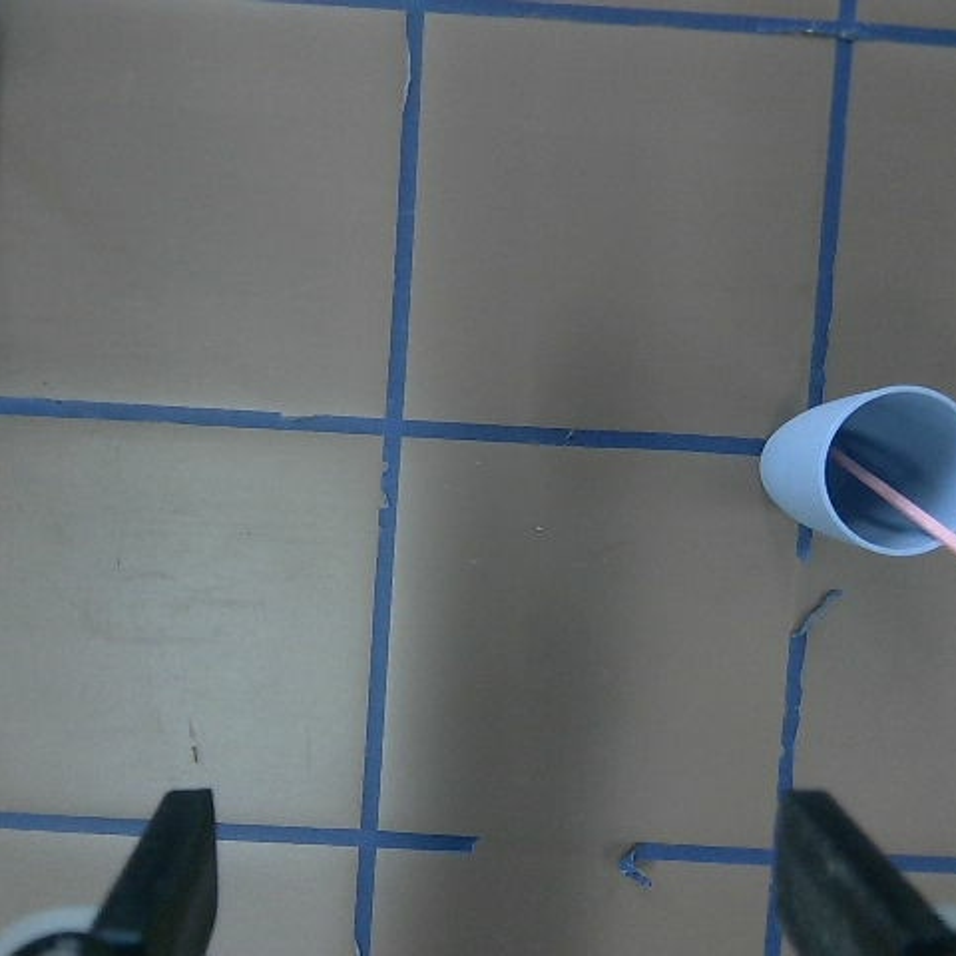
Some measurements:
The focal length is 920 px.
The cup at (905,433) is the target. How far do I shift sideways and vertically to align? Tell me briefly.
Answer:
Go 9.3 in right and 1.9 in up.
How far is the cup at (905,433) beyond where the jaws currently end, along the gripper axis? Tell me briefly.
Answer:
That'd be 12.5 in.
